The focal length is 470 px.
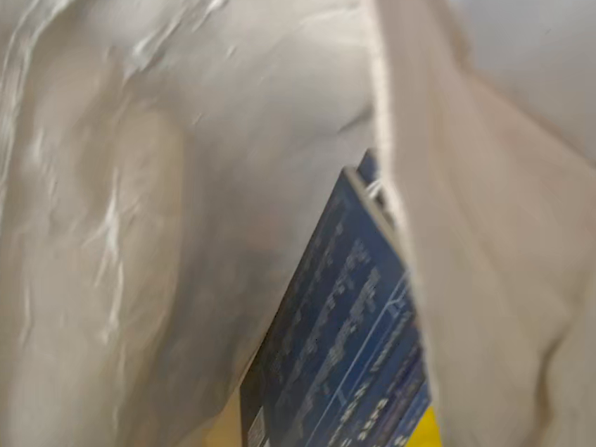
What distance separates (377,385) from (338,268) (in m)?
0.070

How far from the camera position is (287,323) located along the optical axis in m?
0.301

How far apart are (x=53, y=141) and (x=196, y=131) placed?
0.064m

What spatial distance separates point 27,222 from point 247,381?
0.740 feet

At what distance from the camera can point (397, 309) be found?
0.205 m

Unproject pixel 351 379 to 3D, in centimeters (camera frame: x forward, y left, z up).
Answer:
(22.0, -2.6, -7.0)

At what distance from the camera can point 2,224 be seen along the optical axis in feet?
0.457

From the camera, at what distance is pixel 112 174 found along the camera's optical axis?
0.549 feet

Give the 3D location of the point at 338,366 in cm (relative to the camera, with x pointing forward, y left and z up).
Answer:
(23.4, -2.1, -6.8)

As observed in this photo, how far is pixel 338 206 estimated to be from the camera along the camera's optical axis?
0.282 m

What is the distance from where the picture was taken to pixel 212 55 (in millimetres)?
174

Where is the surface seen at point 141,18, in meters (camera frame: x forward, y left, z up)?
(0.147, 0.045, 0.055)

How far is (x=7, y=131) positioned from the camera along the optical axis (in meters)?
0.134

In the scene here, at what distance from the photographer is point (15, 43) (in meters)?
0.129

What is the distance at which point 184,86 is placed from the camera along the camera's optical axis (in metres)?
0.178
